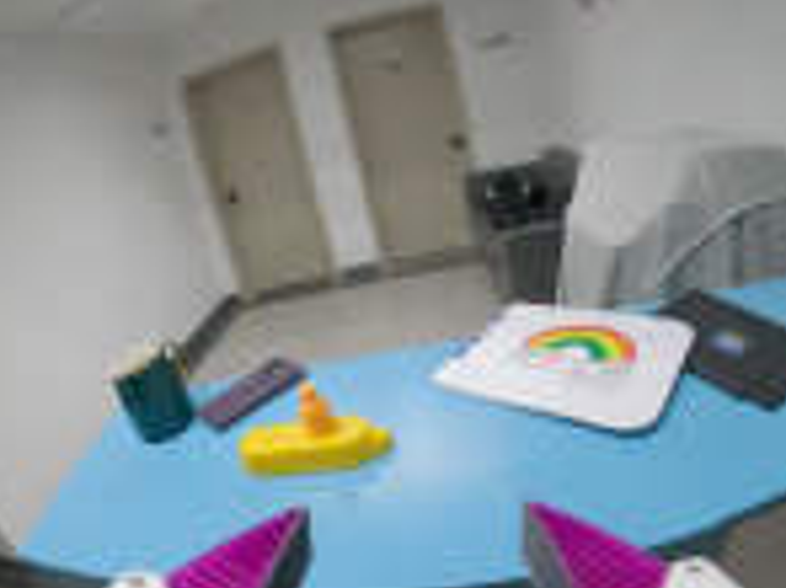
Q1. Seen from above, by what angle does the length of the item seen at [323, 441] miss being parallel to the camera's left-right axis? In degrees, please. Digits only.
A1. 3

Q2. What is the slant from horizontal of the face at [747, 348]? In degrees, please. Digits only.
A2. 1

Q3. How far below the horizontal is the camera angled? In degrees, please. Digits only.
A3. 21

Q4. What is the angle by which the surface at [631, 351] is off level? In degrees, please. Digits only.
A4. 5

